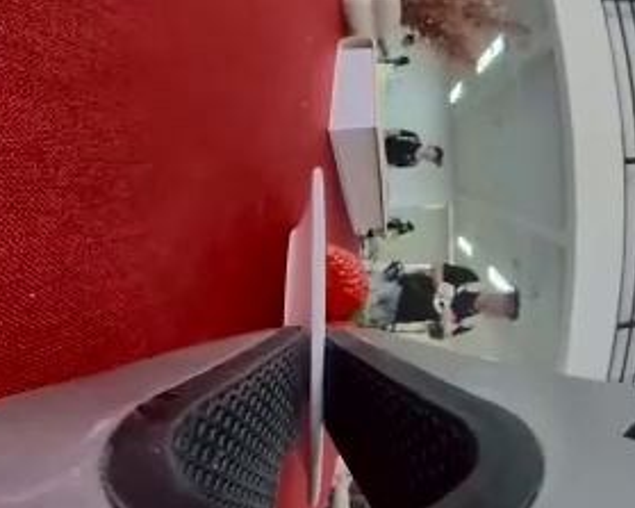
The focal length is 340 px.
(1) Tell me: the surface at <592, 89> or the surface at <456, 176>, which is nearer the camera?
Solution: The surface at <592, 89> sits closer.
(2) Say the depth of the surface at <495, 377>.
Solution: The surface at <495, 377> sits about 0.11 m away.
(3) Please report the distance between the lens and the surface at <608, 251>.
Solution: 2.31 m or so.
(4) How far apart, point to point, are the surface at <363, 119> and the surface at <592, 89>?
Solution: Close to 2.91 m.
(5) Need depth of the surface at <363, 119> from the camera.
Solution: It's 0.29 m away.
(6) Check which of the surface at <579, 58> and the surface at <549, 178> is farther from the camera.
Solution: My answer is the surface at <549, 178>.
